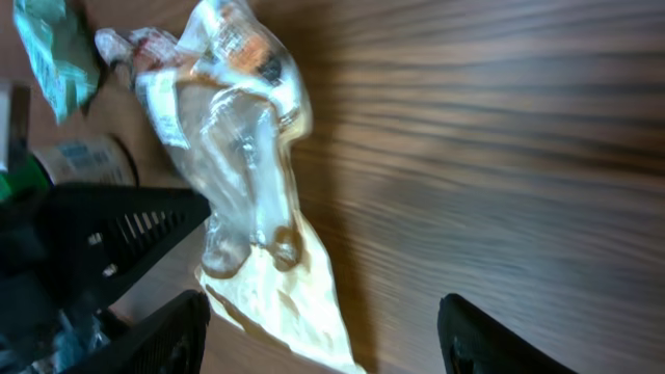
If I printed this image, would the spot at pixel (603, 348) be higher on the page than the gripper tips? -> no
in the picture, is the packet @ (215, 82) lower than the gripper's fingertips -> no
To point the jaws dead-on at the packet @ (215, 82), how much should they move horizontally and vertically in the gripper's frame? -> 5.2 centimeters to the left / 5.1 centimeters up
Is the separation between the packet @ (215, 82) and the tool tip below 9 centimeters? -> no
